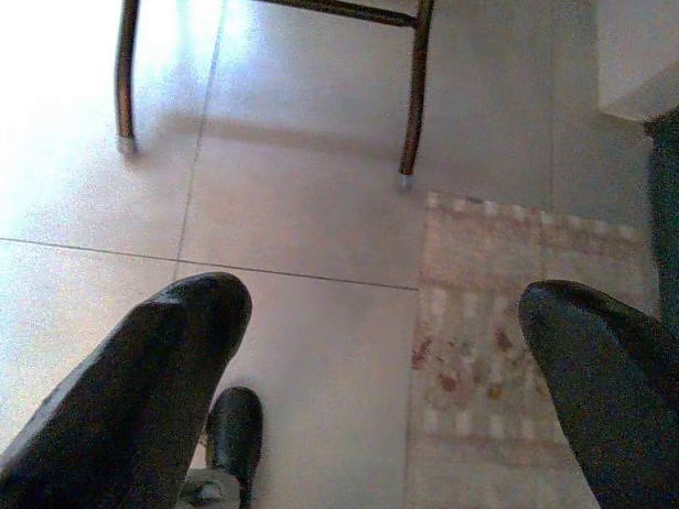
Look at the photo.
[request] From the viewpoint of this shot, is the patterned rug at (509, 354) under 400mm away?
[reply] Nope.
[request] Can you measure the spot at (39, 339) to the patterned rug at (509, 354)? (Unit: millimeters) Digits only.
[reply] 664
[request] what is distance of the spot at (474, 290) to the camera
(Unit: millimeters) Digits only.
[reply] 689
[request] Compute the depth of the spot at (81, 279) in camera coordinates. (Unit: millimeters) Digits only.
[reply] 614
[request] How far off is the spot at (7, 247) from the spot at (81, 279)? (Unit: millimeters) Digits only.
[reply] 107
